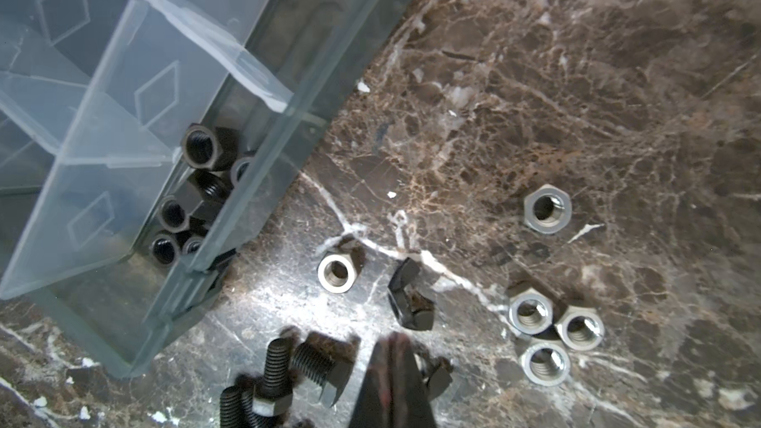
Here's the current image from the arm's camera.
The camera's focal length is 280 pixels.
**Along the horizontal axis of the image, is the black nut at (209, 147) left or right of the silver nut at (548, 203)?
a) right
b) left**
b

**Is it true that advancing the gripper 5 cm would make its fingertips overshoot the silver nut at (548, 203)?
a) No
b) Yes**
a

